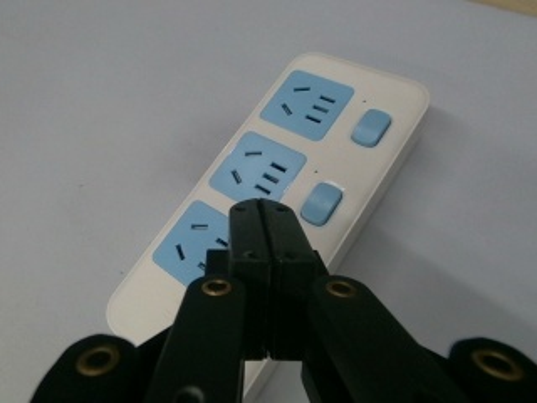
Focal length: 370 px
1. How wide is the blue switch at (324, 198) from the gripper's point of view? In centimetres, please. A rough figure will do. Use a full sentence.
The real width of the blue switch at (324, 198) is roughly 1 cm.
2. how far away is the blue switch at (324, 198) from the camera in this shot
In centimetres, please. A rough figure will do. Use a full sentence.
The photo places the blue switch at (324, 198) at a depth of 15 cm.
3. If I'm looking through this camera, how far away is the power strip? In centimetres, please. A rough figure will do. Use a full sentence.
The range from the camera to the power strip is 16 cm.
4. how long the blue switch at (324, 198) is? In centimetres, please. A rough figure will do. Use a full sentence.
The actual length of the blue switch at (324, 198) is close to 2 cm.
